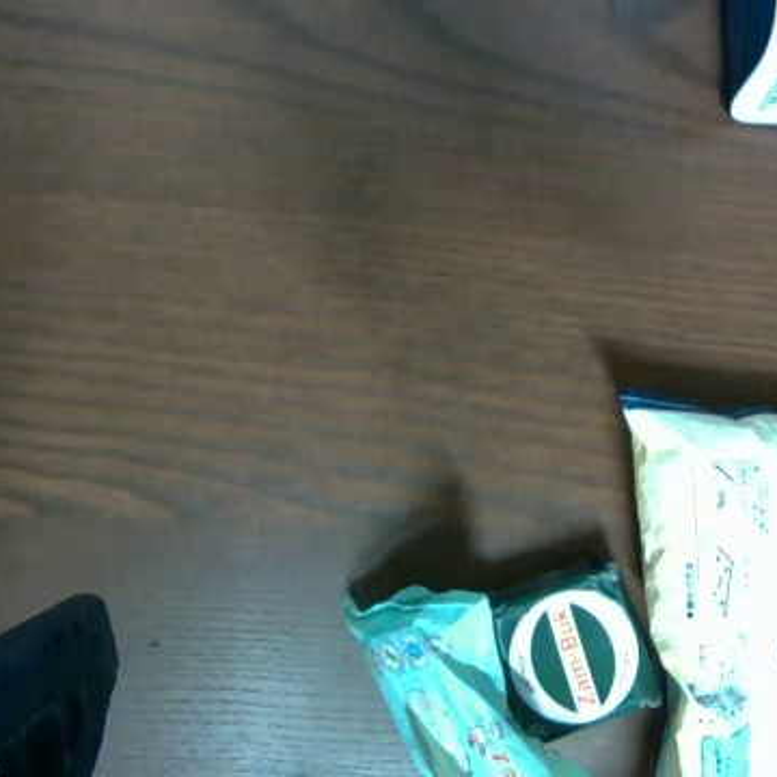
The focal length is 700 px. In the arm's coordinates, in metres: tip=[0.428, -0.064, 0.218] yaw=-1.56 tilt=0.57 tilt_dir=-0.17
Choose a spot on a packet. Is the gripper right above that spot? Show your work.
Packet: at (769, 503)
Where the gripper would land: (385, 517)
Error right in the image ≈ 0.148 m
Error up in the image ≈ 0.009 m
Image right, in the arm's axes = (cos(yaw), sin(yaw)) = (cos(-1.56), sin(-1.56)) = (0.011, -1.000)
Image up, in the arm's axes = (-sin(yaw), cos(yaw)) = (1.000, 0.011)
Move = error right × image right + error up × image up = 0.148 × (0.011, -1.000) + 0.009 × (1.000, 0.011) = (0.011, -0.148) m
Goal = tip + move = (0.428, -0.064) + (0.011, -0.148) = (0.439, -0.212) m
Distance to move = √(0.011² + (-0.148)²) = 0.148 m
Lined up (within 0.02 m)? 0.148 ≥ 0.02, so no
